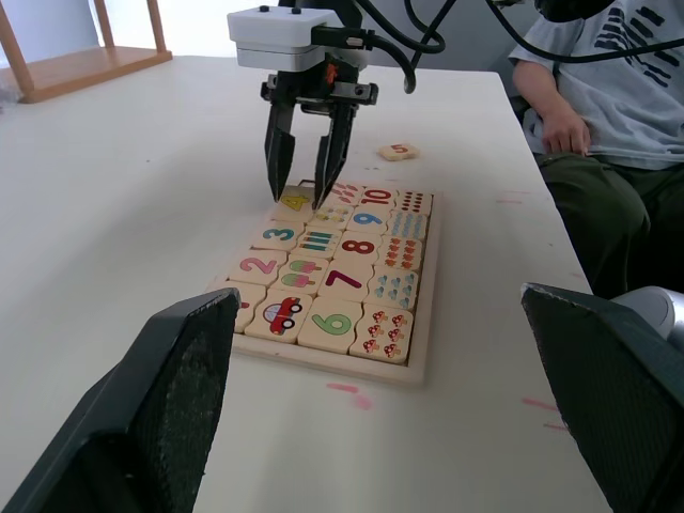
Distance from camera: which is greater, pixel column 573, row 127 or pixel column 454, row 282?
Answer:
Pixel column 573, row 127, by depth.
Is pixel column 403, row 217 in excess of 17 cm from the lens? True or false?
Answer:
true
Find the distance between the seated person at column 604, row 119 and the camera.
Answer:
Estimated at 88.5 cm.
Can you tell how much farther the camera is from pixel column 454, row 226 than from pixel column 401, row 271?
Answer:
The gap is 5.6 cm.
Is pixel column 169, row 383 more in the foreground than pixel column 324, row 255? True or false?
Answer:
true
